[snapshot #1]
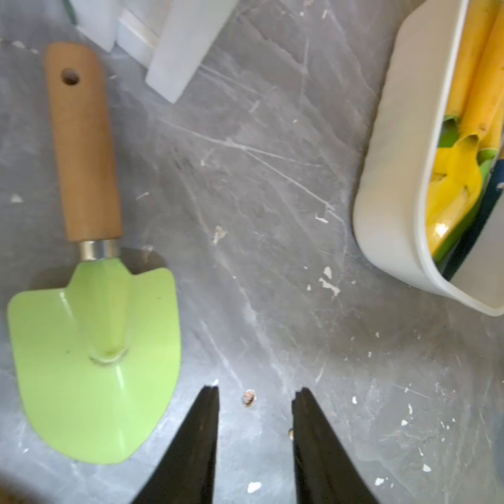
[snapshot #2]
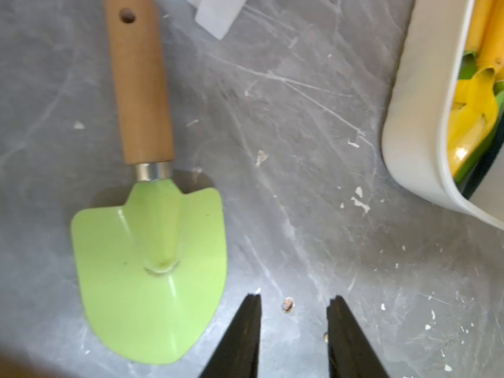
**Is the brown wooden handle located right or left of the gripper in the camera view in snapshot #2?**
left

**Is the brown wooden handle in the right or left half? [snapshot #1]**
left

